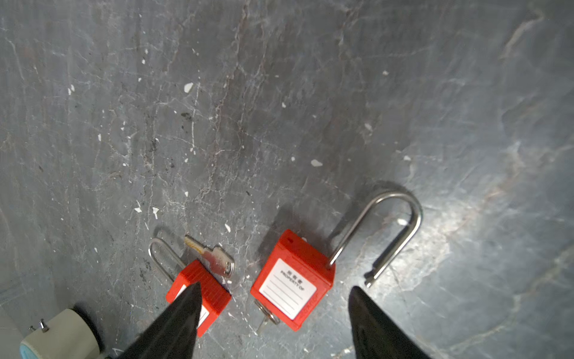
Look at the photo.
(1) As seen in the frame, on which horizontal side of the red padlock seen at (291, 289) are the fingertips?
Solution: left
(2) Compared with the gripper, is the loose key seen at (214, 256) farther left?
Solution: yes
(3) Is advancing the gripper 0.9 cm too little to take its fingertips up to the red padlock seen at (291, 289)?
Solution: yes
